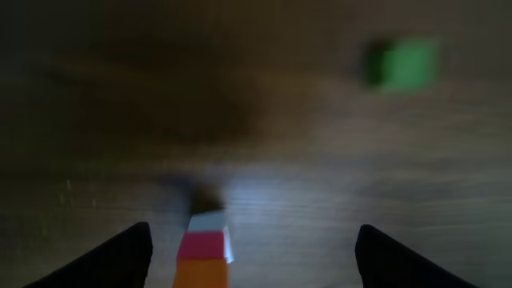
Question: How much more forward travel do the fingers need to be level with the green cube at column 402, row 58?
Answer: About 9.9 cm along the axis.

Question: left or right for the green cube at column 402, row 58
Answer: I'm going with right.

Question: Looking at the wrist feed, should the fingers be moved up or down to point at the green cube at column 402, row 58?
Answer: Go up to aim at the green cube at column 402, row 58.

